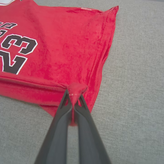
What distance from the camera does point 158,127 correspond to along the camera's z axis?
16.6 centimetres

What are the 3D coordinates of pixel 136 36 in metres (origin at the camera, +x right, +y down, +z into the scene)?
(0.110, -0.091, 0.236)

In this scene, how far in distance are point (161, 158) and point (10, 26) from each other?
37.0 cm

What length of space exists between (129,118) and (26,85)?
16.8cm

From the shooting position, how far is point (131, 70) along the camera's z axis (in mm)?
201

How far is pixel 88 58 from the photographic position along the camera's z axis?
0.21 meters

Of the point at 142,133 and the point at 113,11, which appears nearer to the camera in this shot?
the point at 142,133

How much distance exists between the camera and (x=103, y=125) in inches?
6.57

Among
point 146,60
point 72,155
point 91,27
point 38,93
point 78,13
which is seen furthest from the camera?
point 78,13

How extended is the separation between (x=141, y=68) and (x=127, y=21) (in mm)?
126

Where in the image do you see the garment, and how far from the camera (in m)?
[51,47], 0.212 m

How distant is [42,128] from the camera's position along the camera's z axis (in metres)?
0.16

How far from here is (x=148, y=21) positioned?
0.26 m

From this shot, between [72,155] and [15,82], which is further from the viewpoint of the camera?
[15,82]

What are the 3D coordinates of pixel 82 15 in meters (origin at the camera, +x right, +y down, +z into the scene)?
(0.001, -0.156, 0.263)

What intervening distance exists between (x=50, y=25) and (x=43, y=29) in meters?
0.02

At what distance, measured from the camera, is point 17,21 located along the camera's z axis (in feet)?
0.84

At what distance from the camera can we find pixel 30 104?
0.18 meters
